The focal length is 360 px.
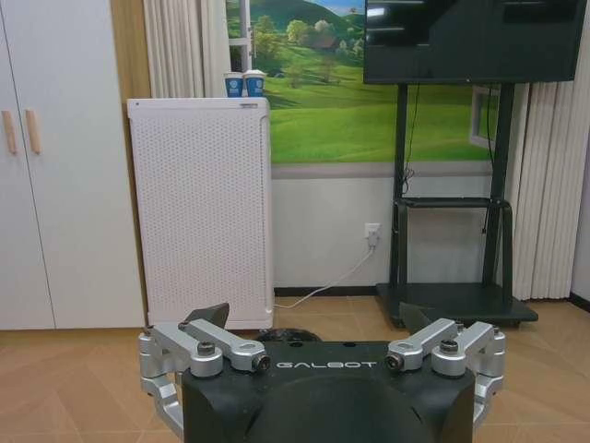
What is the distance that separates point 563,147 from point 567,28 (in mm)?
554

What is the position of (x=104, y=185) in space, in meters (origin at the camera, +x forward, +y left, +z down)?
(1.503, 0.794, -0.172)

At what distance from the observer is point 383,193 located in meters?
2.033

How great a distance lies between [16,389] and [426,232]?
202.2 cm

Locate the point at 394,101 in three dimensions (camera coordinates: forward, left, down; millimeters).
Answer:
(1923, -520, -659)

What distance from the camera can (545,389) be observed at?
132.6 centimetres

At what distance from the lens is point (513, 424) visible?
116.2cm

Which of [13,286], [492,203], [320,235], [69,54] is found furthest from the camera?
[320,235]

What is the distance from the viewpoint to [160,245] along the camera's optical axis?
61.98 inches

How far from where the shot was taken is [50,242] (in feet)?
5.087

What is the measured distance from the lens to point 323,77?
1.892 meters

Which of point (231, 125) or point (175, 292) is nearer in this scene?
point (231, 125)

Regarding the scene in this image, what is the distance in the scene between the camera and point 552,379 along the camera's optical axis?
137.9cm

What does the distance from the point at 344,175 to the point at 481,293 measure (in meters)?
0.972

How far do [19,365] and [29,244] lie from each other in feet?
1.650

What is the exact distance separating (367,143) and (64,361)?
69.09 inches

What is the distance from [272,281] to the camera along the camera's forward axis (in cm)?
165.6

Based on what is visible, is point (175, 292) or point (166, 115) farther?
point (175, 292)

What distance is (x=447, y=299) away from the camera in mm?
1882

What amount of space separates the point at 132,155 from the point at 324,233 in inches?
42.26

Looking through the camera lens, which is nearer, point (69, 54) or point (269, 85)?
point (69, 54)

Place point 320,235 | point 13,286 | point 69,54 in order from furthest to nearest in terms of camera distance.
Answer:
1. point 320,235
2. point 13,286
3. point 69,54

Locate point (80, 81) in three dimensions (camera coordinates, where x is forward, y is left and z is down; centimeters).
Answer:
(141.3, 84.3, -56.7)
